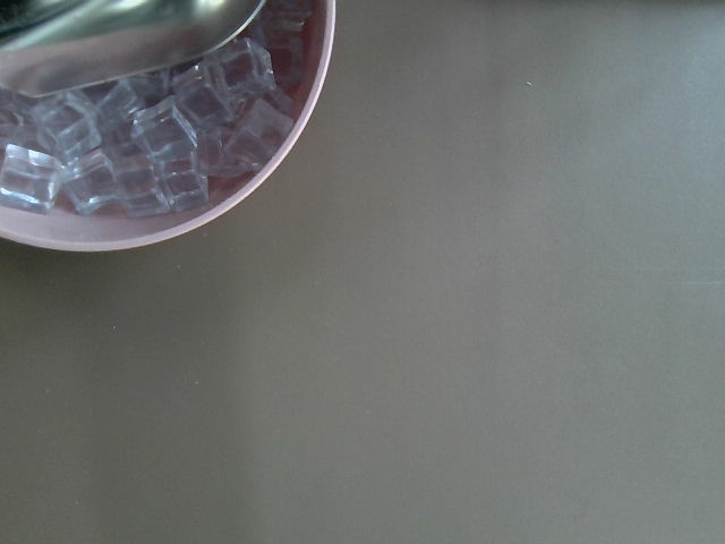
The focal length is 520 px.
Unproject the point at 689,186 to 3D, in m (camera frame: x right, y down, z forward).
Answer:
(0.204, -0.053, 0.328)

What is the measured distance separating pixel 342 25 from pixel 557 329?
225 millimetres

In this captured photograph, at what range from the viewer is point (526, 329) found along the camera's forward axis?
326 mm

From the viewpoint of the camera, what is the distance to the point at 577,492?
0.336 metres

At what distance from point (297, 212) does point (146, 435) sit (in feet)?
0.530

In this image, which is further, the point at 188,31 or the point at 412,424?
the point at 412,424

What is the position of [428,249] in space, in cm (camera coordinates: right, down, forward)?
(3.9, -1.2, 31.9)

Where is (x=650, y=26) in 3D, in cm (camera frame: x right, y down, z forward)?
(17.6, -14.9, 32.0)

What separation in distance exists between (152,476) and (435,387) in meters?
0.180

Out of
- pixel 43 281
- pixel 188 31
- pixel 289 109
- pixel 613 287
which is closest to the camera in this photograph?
pixel 188 31

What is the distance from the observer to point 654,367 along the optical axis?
1.096 ft

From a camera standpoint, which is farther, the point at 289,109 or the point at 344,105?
the point at 344,105

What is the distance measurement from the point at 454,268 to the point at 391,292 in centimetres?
4.2

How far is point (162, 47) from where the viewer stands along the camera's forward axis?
0.219 m

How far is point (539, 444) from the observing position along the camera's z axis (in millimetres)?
332

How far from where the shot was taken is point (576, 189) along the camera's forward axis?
323mm

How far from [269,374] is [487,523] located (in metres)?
0.168

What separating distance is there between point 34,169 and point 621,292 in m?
0.332

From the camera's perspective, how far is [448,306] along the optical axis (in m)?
0.322

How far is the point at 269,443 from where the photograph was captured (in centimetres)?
32.0

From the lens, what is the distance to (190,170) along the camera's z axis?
0.844 ft

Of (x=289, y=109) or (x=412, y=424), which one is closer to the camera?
(x=289, y=109)

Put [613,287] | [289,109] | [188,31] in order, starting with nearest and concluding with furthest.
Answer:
1. [188,31]
2. [289,109]
3. [613,287]
